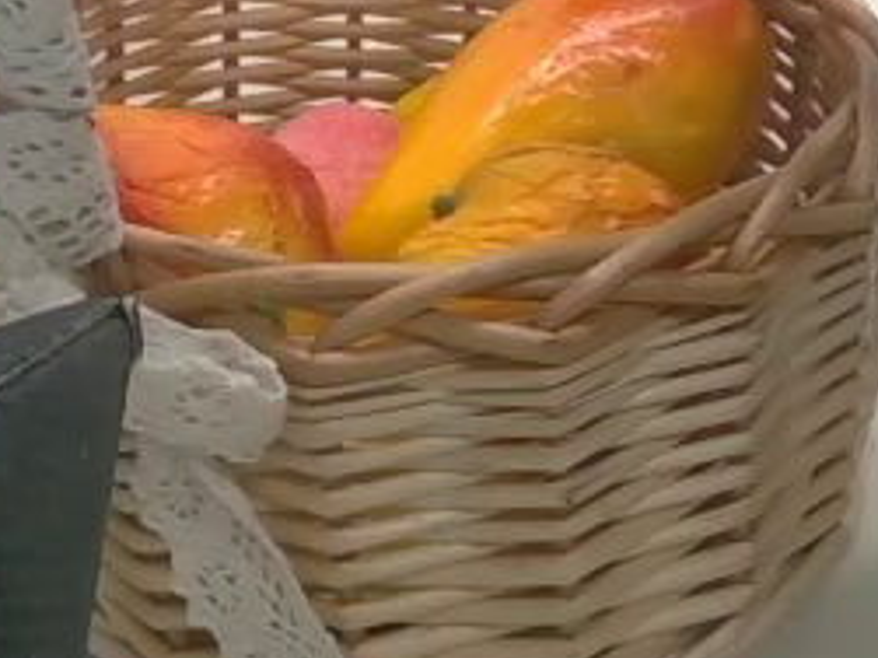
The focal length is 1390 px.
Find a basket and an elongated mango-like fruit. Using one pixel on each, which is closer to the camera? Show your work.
Basket: pixel (543, 512), depth ≈ 20.9 cm
Elongated mango-like fruit: pixel (638, 57), depth ≈ 28.1 cm
Comparison: 20.9 < 28.1
Closer to the camera: basket
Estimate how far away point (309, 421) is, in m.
0.195
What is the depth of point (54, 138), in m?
0.183
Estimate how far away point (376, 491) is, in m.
0.202
